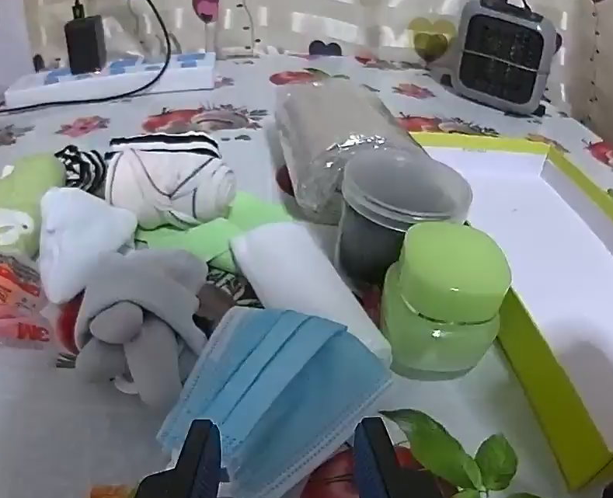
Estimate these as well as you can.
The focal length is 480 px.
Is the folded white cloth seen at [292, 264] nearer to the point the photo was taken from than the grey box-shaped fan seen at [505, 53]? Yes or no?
yes
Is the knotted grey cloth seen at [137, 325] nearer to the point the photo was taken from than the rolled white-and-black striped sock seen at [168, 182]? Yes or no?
yes
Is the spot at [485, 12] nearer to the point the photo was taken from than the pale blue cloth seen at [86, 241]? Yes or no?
no
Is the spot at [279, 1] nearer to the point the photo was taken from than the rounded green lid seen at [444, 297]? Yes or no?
no
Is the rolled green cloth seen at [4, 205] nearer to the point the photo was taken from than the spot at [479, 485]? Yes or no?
no
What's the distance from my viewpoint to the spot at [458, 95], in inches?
That's 22.8 in.
